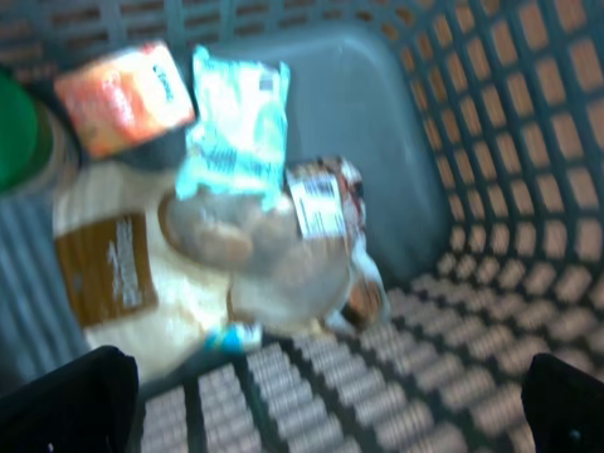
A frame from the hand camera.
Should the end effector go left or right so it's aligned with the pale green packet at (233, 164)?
The pale green packet at (233, 164)? left.

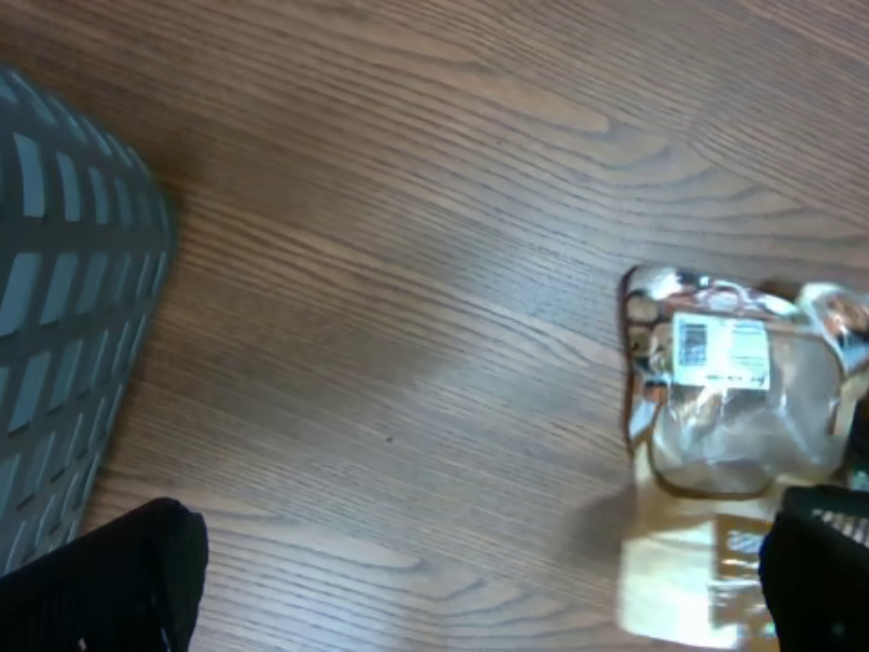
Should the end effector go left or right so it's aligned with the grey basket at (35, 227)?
The grey basket at (35, 227)? left.

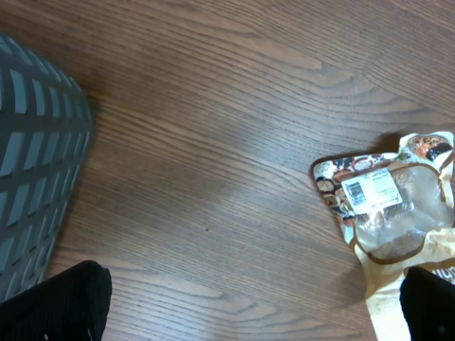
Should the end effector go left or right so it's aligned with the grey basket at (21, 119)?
The grey basket at (21, 119)? left.

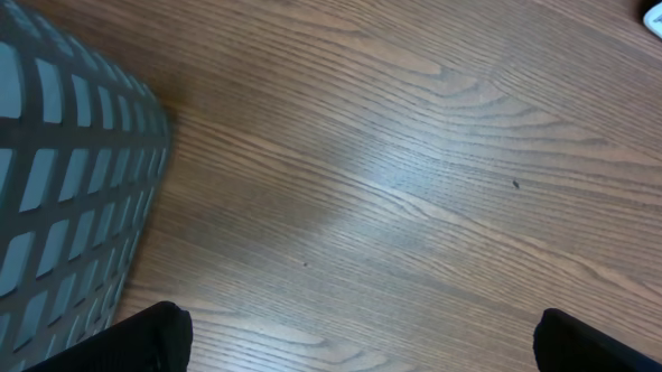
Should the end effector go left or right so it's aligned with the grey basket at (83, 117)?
The grey basket at (83, 117)? left.

